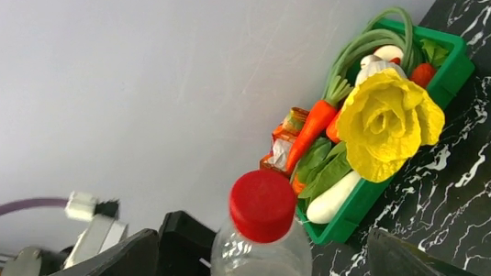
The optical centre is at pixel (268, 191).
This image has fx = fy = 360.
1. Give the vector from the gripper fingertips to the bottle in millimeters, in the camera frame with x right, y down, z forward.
[-2, 16, 48]
